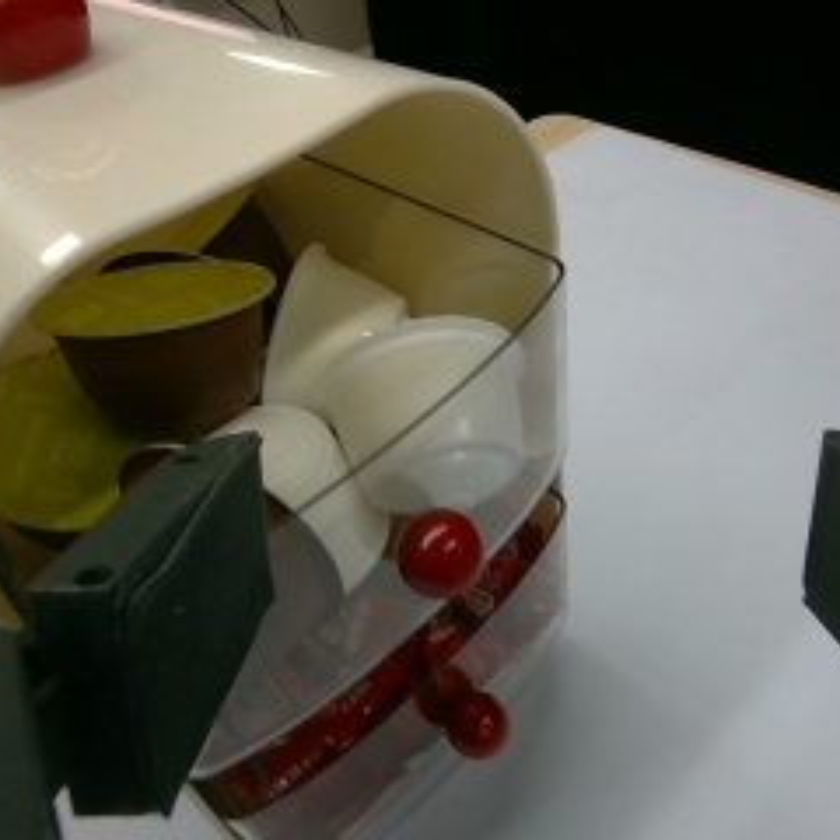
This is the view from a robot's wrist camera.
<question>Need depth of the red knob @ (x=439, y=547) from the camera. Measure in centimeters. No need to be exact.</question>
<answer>14 cm.</answer>
